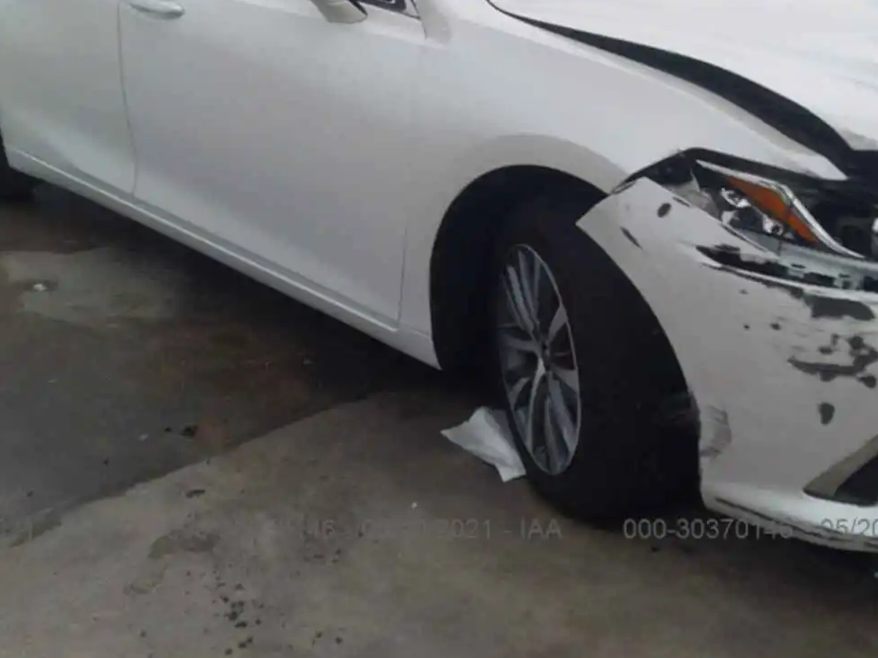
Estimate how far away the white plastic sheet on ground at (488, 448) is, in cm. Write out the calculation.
Edge pixels: (456, 424), (524, 476)
True size: about 21.4 cm
Apparent size = sqrt((524 - 456)^2 + (476 - 424)^2) = 86 px
Focal length: about 1320 px
Depth = focal length * true size / apparent size = 1320 * 21.4 / 86 = 328.5 cm
